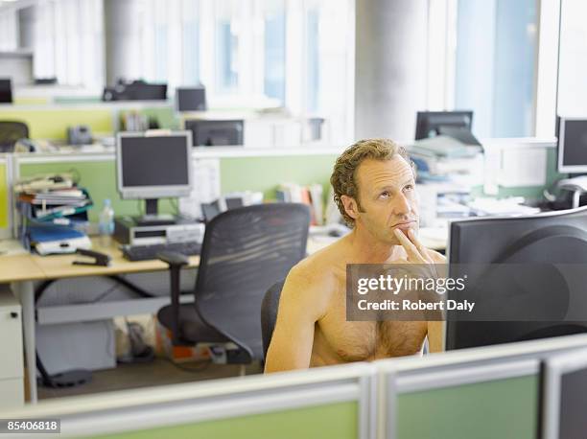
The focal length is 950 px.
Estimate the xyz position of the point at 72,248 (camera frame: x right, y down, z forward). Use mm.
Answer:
(-951, 126, 4098)

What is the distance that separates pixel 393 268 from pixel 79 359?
116 inches

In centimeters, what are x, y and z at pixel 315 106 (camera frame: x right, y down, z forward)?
(24, -127, 1073)

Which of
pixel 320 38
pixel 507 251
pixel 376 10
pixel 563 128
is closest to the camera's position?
pixel 507 251

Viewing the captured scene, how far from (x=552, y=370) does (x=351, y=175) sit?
0.95m

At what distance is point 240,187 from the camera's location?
4.68m

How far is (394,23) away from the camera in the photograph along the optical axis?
6.30 m

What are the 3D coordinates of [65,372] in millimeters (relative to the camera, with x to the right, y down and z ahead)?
(-1078, 724, 4508)

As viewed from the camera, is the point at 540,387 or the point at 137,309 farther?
the point at 137,309

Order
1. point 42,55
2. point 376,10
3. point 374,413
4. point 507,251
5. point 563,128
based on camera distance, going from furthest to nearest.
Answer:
1. point 42,55
2. point 376,10
3. point 563,128
4. point 507,251
5. point 374,413

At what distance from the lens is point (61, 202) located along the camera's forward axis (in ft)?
13.6

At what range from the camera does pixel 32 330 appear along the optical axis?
391 centimetres

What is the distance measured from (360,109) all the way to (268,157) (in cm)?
191

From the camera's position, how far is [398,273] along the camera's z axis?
192cm

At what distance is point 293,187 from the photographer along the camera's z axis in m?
4.67

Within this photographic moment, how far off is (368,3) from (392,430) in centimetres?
541

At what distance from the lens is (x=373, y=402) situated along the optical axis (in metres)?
1.19

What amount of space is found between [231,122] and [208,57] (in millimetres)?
8036

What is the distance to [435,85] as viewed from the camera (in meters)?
7.94

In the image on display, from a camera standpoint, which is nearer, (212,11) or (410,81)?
(410,81)

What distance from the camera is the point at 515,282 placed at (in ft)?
4.97

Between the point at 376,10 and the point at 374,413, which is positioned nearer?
the point at 374,413

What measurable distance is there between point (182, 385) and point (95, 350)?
363cm
